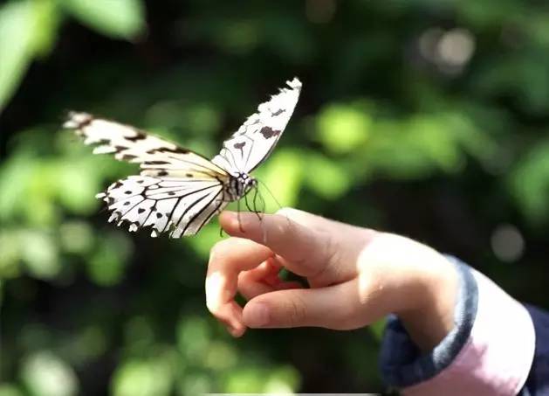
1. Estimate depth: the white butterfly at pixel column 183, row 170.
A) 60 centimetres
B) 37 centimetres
A
